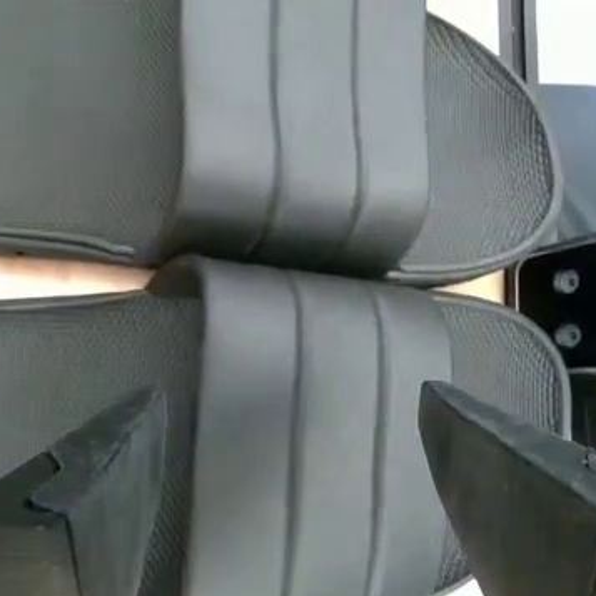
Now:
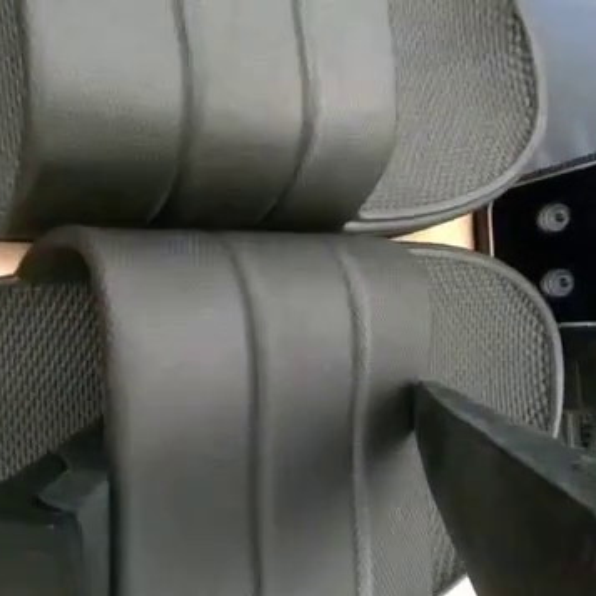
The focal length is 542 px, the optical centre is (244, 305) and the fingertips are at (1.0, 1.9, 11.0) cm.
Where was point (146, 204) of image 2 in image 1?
[241, 246]
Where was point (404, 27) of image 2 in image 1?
[442, 128]
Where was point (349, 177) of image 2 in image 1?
[389, 238]
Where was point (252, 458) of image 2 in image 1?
[293, 434]
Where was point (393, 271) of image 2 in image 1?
[420, 308]
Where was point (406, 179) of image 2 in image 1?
[441, 242]
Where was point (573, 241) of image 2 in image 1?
[580, 301]
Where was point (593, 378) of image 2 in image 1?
out of view
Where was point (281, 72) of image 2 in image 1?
[342, 163]
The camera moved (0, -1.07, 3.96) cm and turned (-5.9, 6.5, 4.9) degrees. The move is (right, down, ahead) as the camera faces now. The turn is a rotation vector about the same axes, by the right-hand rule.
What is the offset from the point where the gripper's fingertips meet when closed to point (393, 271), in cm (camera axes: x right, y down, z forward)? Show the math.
Match in image 1: (420, 308)
Lens distortion: small
With the camera's turn undone = (420, 308) rotated by (5.9, -6.5, -4.9) degrees = (352, 241)
Disparity in x = 352 - 393 = -41 px
Pixels from centre = 352 - 244 = 108 px
Depth = (focal length * move right - pixels from centre * move ahead) / disparity = (542 * 0 - 108 * 3.96) / (-41) = (0 - 427.68) / (-41) = -427.68 / (-41) = 10.4 cm
Right of the camera = (x - centre x) * depth / focal length = (393 - 244) * 10.4 / 542 = 2.9 cm
Down from the camera = (y - centre y) * depth / focal length = (271 - 305) * 10.4 / 542 = -0.7 cm
Offset = (right, down, depth) - fingertips = (2.9, -0.7, 10.4) - (1.0, 1.9, 11.0) = (1.9, -2.6, -0.6) cm
Would closing now pinch that exact spot? no
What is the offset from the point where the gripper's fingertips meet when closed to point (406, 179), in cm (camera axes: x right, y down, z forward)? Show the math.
Match in image 1: (441, 242)
Lens distortion: small
With the camera's turn undone = (441, 242) rotated by (5.9, -6.5, -4.9) degrees = (369, 174)
Disparity in x = 369 - 406 = -37 px
Pixels from centre = 369 - 244 = 125 px
Depth = (focal length * move right - pixels from centre * move ahead) / disparity = (542 * 0 - 125 * 3.96) / (-37) = (0 - 495) / (-37) = -495 / (-37) = 13.4 cm
Right of the camera = (x - centre x) * depth / focal length = (406 - 244) * 13.4 / 542 = 4.0 cm
Down from the camera = (y - centre y) * depth / focal length = (179 - 305) * 13.4 / 542 = -3.1 cm
Offset = (right, down, depth) - fingertips = (4.0, -3.1, 13.4) - (1.0, 1.9, 11.0) = (3.0, -5.0, 2.4) cm
Would closing now pinch that exact spot? no
